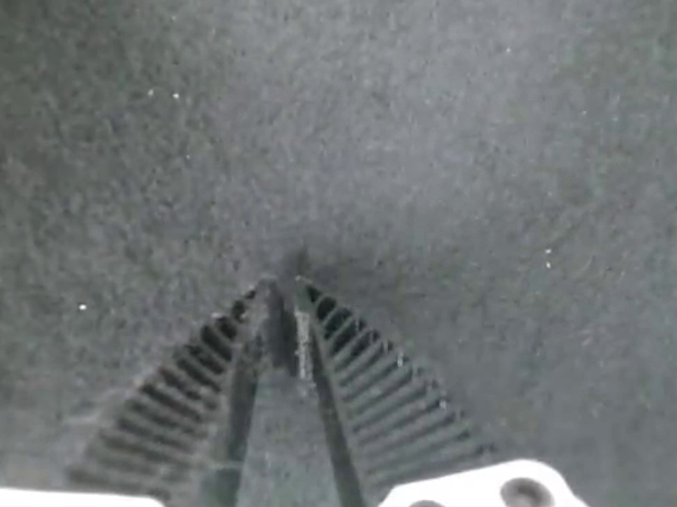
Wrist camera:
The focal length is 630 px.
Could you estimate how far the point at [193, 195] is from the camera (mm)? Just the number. 121
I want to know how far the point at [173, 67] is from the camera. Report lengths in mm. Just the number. 117
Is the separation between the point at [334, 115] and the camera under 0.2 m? Yes
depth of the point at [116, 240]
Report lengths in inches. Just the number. 4.8
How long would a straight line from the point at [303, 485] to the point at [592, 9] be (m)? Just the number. 0.112
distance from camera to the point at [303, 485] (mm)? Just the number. 132
